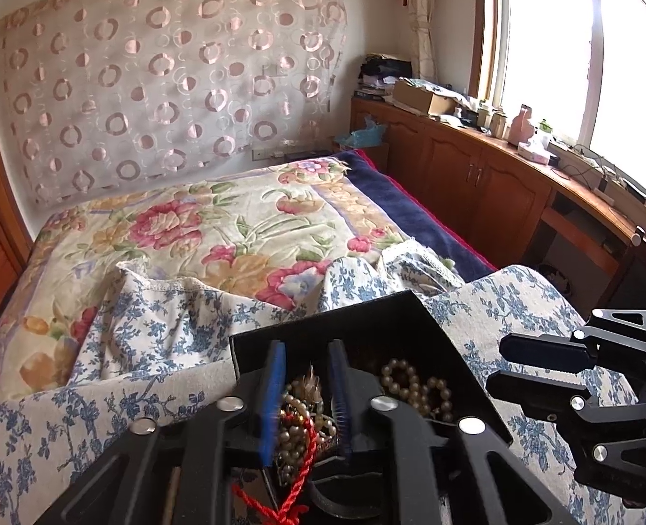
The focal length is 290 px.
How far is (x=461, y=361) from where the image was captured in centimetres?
15.3

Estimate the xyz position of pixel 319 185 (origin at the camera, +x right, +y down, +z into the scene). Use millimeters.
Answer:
(-13, -304, 1107)

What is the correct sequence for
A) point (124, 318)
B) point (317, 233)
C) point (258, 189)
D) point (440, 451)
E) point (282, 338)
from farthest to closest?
1. point (258, 189)
2. point (317, 233)
3. point (124, 318)
4. point (282, 338)
5. point (440, 451)

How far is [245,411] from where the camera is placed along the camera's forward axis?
0.07m

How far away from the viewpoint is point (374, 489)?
0.13 metres

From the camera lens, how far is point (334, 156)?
1.32m

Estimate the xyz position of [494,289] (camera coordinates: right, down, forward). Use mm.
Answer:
(195, 28, 285)

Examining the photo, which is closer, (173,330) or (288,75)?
(173,330)

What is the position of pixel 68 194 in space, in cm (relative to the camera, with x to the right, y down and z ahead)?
(-164.1, -47.3, 129.6)

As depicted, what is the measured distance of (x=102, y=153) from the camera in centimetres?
130.3

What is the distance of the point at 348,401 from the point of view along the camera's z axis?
7.9 centimetres

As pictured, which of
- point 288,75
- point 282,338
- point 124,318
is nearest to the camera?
point 282,338

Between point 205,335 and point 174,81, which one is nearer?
point 205,335

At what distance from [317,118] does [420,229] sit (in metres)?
1.34

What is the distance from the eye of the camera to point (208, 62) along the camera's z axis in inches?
51.97

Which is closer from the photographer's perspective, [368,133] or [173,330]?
[173,330]

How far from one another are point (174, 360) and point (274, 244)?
16.82 inches

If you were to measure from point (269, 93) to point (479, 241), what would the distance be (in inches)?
60.02

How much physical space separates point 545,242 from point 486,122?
75.0 cm

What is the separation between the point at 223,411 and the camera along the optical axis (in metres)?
0.07

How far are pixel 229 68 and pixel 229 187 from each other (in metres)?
0.98

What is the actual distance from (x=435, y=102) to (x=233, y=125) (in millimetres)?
1237

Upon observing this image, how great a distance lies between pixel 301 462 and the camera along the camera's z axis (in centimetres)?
13.2
